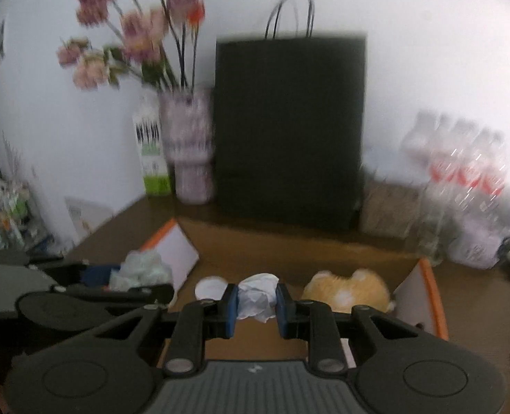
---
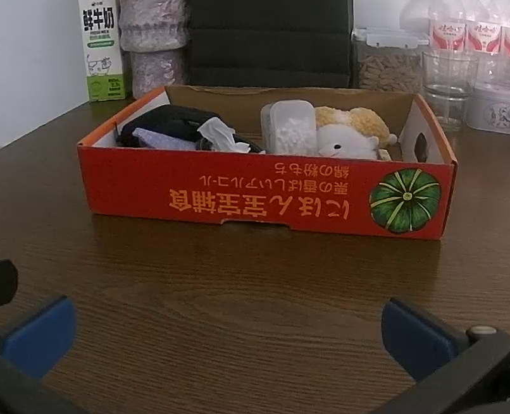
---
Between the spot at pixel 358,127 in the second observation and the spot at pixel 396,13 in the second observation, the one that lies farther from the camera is the spot at pixel 396,13 in the second observation.
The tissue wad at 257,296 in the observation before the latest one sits 123mm from the camera.
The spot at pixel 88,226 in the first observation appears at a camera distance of 1034mm.
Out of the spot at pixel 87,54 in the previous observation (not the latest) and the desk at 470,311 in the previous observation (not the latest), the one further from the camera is the spot at pixel 87,54 in the previous observation (not the latest).
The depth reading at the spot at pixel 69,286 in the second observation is 339mm.
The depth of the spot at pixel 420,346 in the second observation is 109mm.
